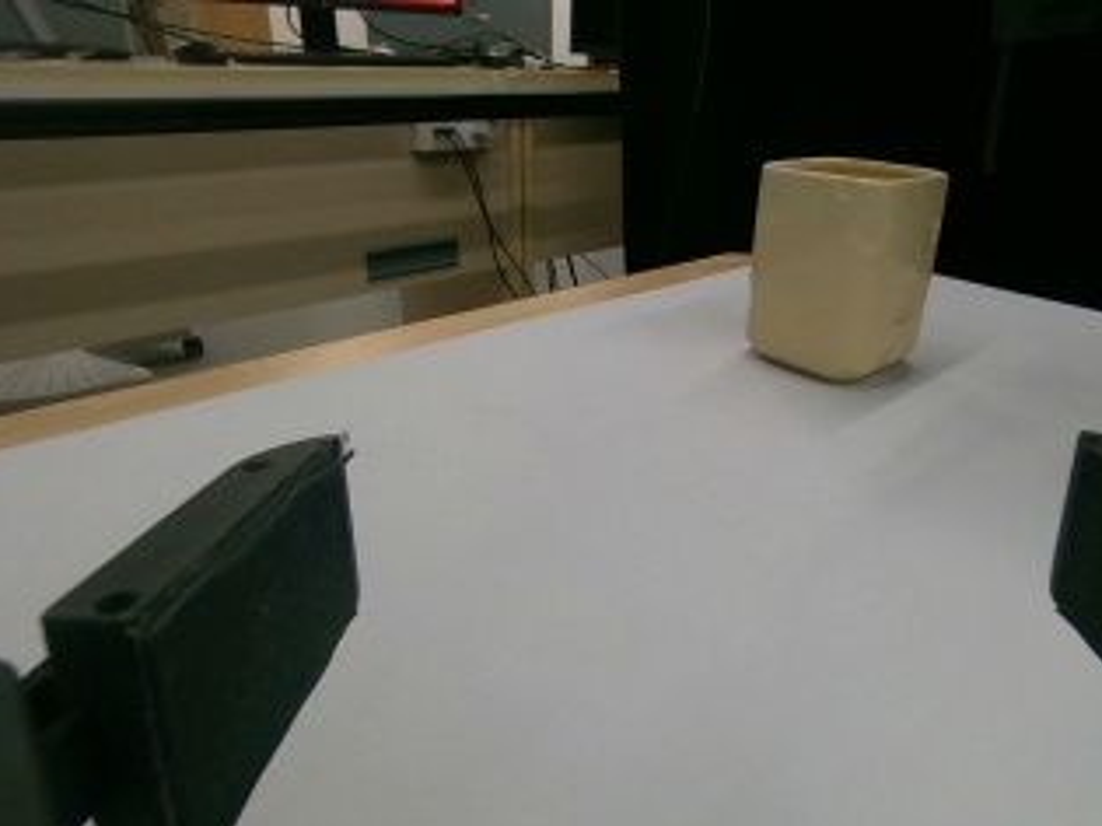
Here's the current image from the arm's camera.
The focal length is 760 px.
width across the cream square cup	9.8 centimetres.
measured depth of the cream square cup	37.9 centimetres.
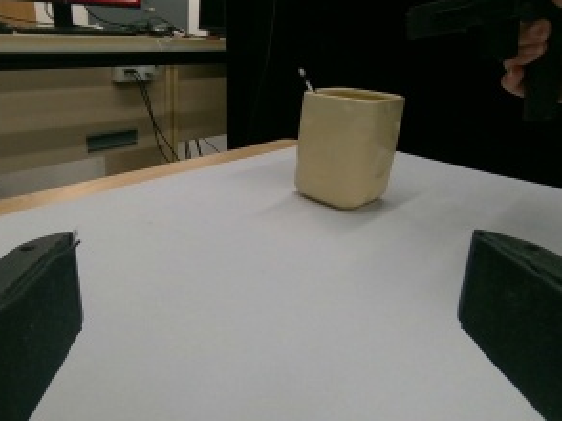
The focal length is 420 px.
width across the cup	9.7 centimetres.
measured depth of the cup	38.0 centimetres.
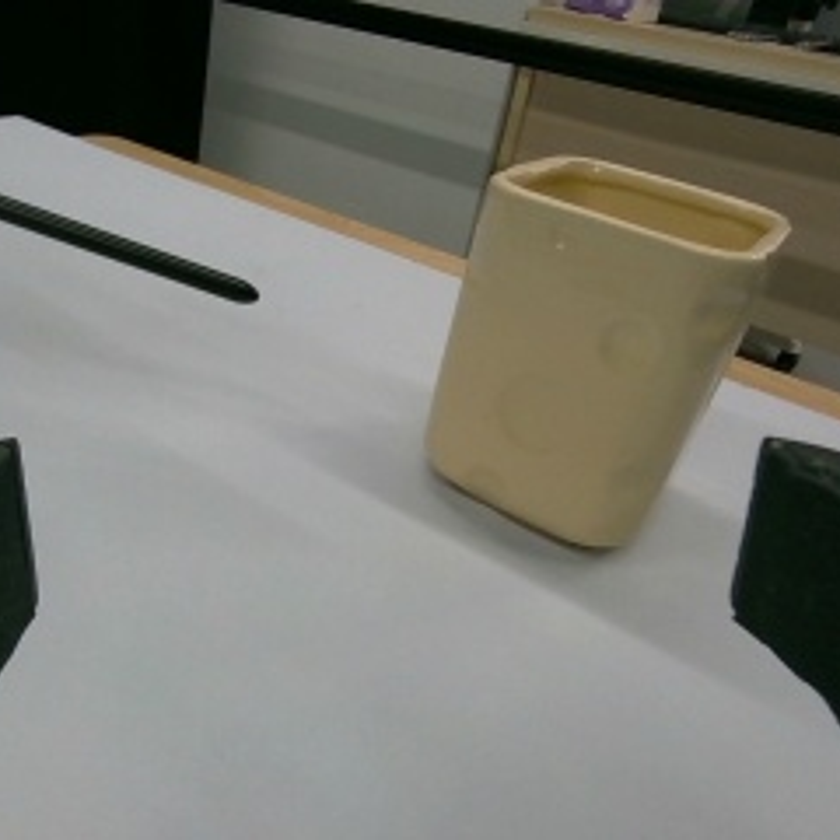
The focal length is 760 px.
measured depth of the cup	20.7 centimetres.
